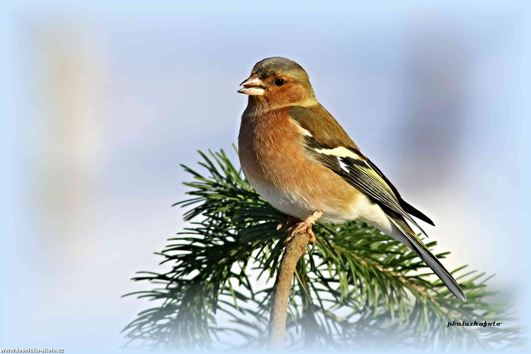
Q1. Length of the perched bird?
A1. 14.0 centimeters, roughly.

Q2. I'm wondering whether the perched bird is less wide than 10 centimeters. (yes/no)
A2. Yes

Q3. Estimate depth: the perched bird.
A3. About 30.2 centimeters.

